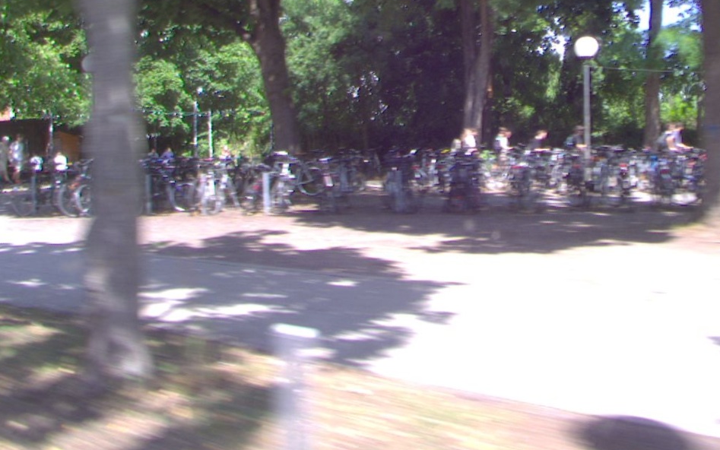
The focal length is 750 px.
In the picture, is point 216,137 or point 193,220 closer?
point 193,220

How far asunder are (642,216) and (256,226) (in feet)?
21.3

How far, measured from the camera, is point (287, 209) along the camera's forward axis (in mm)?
14679

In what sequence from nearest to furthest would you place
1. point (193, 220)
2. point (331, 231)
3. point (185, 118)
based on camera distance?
1. point (331, 231)
2. point (193, 220)
3. point (185, 118)

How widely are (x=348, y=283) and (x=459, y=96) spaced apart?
2459 cm

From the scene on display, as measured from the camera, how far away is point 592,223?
1145 centimetres

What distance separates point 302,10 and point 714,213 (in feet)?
77.1

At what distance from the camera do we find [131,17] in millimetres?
4324

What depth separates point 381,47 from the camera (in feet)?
91.1

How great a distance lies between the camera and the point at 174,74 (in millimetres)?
33603

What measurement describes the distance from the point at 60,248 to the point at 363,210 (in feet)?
18.9

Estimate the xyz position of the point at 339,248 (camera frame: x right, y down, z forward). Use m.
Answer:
(-0.25, 0.28, 9.99)

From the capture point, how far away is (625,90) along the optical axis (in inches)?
1413

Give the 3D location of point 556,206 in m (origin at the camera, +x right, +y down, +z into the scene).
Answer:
(4.00, -0.35, 14.83)

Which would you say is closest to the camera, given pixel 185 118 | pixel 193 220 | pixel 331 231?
pixel 331 231

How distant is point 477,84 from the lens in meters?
25.2

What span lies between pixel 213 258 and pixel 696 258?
5750 millimetres

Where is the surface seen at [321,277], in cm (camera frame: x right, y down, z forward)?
(-38, 51, 793)

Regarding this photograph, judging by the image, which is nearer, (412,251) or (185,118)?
(412,251)

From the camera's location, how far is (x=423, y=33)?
2937 cm

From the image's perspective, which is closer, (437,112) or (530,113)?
(437,112)

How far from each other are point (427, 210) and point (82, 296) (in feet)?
26.6

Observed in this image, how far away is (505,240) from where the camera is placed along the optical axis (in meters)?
9.87
